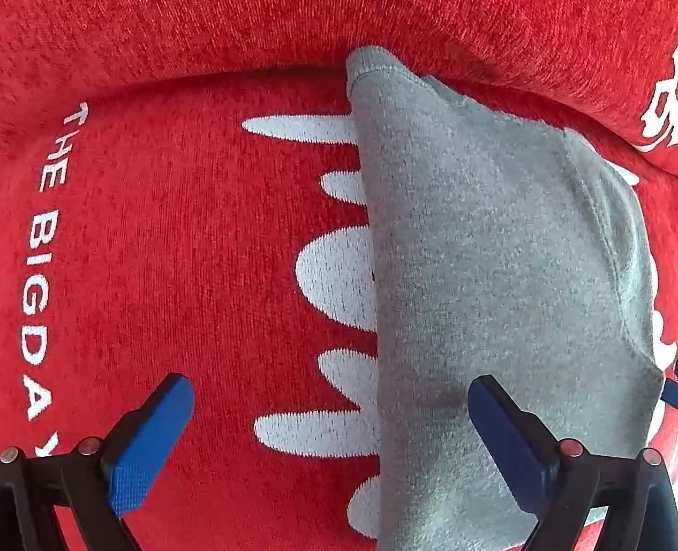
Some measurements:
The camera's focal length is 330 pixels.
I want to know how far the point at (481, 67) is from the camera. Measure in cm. 18.0 cm
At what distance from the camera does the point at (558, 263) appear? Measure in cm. 16.1 cm
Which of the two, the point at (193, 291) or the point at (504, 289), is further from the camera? the point at (193, 291)
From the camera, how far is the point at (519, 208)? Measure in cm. 16.7 cm
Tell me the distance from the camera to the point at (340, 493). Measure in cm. 15.5 cm
